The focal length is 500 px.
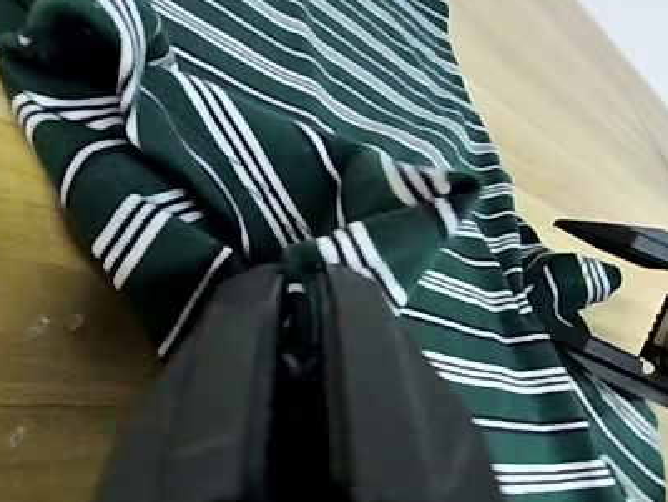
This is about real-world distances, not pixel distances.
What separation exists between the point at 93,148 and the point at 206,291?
0.129 feet

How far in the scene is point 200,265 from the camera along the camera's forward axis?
100 millimetres

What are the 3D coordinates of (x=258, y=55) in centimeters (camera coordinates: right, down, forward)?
(-2.9, -7.4, 18.5)

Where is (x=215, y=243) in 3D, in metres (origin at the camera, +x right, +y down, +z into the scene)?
(-0.025, -0.002, 0.104)

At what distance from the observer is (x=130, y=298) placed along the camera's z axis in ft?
0.330

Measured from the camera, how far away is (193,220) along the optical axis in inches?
4.22

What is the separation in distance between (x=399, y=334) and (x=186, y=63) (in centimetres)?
11.5

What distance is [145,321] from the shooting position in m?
0.104

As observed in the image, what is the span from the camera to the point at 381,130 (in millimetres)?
238

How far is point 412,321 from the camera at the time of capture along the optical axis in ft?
0.559

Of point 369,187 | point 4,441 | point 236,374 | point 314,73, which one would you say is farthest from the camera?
point 314,73

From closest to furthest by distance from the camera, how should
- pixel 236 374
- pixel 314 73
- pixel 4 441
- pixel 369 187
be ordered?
1. pixel 236 374
2. pixel 4 441
3. pixel 369 187
4. pixel 314 73

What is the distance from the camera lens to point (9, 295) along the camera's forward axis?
0.100 m

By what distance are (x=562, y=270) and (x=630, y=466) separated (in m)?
0.096

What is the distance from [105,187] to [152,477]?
0.219 feet

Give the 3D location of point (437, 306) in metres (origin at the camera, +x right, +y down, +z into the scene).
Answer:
(0.037, 0.020, 0.186)

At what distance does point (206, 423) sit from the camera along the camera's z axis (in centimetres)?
6.0

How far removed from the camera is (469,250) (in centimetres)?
23.0

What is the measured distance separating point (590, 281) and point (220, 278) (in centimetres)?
21.1

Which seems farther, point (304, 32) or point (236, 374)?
point (304, 32)

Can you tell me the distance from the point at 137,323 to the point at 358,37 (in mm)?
208

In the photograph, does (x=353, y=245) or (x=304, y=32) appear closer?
(x=353, y=245)

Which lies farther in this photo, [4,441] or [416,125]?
[416,125]
